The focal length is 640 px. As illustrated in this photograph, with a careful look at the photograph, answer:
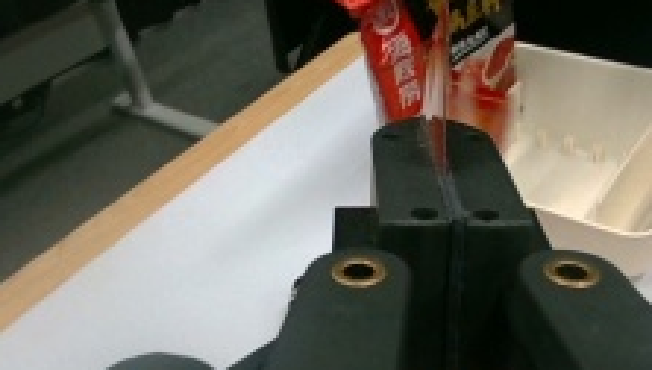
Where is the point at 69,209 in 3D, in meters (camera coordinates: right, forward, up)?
(-0.687, 1.774, -0.068)

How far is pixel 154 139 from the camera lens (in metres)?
2.005

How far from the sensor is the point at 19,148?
209.1 cm

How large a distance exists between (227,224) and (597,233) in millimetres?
299

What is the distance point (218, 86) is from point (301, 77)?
1.456 meters

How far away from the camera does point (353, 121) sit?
2.121 feet

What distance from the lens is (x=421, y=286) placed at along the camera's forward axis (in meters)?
0.088

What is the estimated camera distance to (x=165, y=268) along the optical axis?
1.696ft

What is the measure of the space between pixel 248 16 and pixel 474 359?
8.723 ft

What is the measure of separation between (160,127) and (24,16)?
604 millimetres

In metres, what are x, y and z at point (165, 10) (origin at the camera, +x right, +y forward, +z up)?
(-0.629, 2.607, 0.694)

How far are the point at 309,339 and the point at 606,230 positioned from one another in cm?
37.3

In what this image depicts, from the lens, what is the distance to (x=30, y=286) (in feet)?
1.786

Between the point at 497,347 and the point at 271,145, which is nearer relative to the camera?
the point at 497,347

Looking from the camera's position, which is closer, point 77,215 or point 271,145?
point 271,145

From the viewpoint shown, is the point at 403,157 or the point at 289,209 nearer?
the point at 403,157

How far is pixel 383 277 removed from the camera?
2.99 inches

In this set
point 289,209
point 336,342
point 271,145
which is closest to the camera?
point 336,342

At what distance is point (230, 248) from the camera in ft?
1.716

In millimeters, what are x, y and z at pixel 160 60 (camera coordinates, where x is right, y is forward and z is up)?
(-601, 2402, 457)

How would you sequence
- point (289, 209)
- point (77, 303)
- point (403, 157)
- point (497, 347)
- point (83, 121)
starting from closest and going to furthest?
1. point (497, 347)
2. point (403, 157)
3. point (77, 303)
4. point (289, 209)
5. point (83, 121)

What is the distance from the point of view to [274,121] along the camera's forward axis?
0.695 m

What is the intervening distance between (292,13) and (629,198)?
135.8 cm
